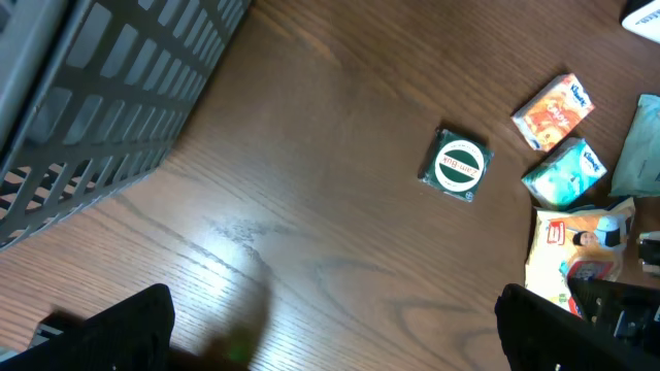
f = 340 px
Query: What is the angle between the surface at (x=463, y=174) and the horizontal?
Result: about 2°
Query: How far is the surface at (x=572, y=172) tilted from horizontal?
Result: about 3°
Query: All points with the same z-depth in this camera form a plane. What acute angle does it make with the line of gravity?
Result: about 82°
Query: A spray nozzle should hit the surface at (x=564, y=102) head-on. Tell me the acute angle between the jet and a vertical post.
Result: about 1°
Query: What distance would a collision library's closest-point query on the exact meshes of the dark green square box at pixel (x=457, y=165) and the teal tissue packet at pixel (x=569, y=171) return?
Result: about 50 mm
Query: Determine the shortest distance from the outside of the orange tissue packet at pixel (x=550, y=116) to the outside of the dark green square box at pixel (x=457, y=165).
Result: about 44 mm
